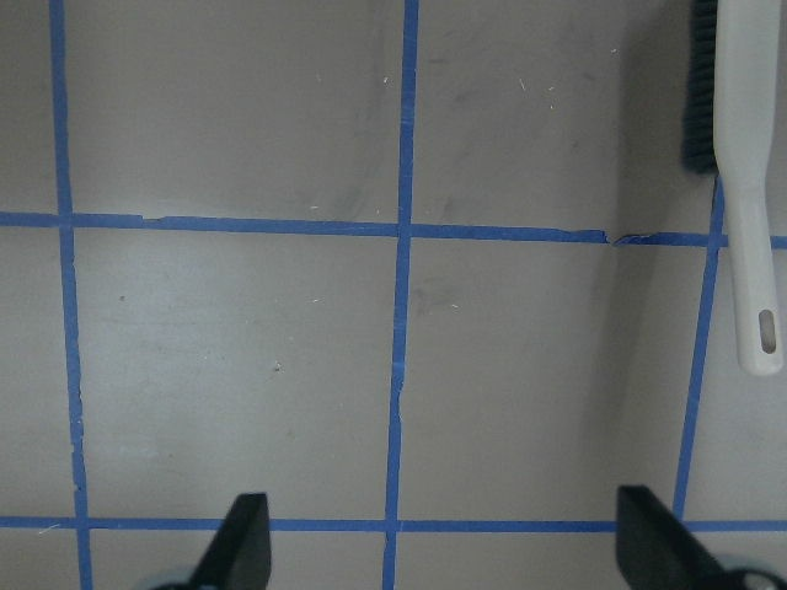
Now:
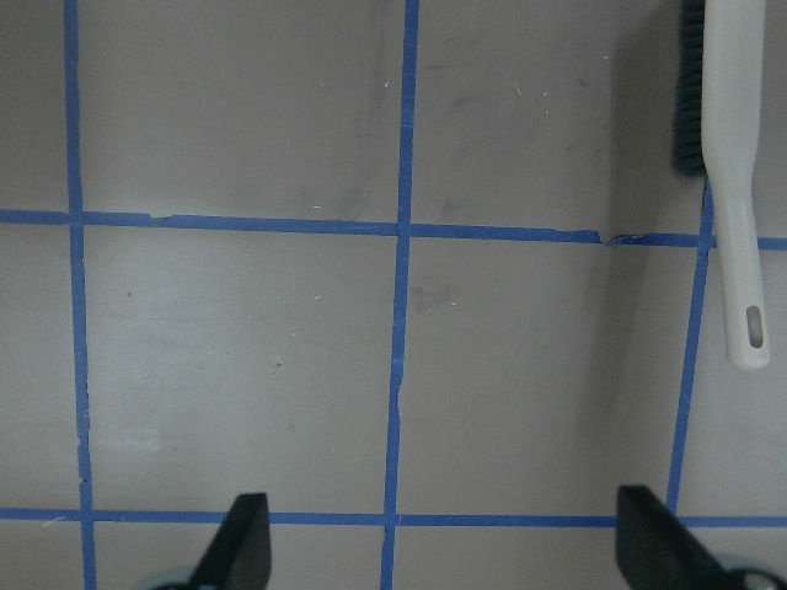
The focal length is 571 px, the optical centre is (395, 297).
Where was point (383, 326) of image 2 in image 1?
[383, 329]
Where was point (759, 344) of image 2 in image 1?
[771, 350]
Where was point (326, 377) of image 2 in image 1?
[325, 382]
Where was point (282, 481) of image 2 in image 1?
[281, 488]
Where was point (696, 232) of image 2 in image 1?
[706, 231]
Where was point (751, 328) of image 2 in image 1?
[764, 333]
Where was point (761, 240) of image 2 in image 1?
[774, 239]
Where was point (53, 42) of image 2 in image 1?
[39, 37]
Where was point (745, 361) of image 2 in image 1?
[757, 367]
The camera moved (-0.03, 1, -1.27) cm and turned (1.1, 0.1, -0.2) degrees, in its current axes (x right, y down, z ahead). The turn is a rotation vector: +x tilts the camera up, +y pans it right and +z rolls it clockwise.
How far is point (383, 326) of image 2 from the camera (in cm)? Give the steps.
Match in image 1: (383, 329)
Lens distortion: small
Corrected for the turn = (383, 329) rotated by (-1.1, -0.1, 0.2) degrees = (382, 340)
Parallax in y = 340 − 326 = 14 px
Pixels from centre = 340 − 297 = 43 px
Depth = (focal length × move down − pixels from centre × move ahead) / parallax = (571 × 1 − 43 × (-1.27)) / 14 = (571 − (-54.61)) / 14 = 625.61 / 14 = 44.7 cm
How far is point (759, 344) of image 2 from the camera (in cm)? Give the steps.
Match in image 1: (771, 350)
Lens distortion: small
Corrected for the turn = (771, 350) rotated by (-1.1, -0.1, 0.2) degrees = (770, 362)
Parallax in y = 362 − 344 = 18 px
Pixels from centre = 362 − 297 = 65 px
Depth = (focal length × move down − pixels from centre × move ahead) / parallax = (571 × 1 − 65 × (-1.27)) / 18 = (571 − (-82.55)) / 18 = 653.55 / 18 = 36.3 cm
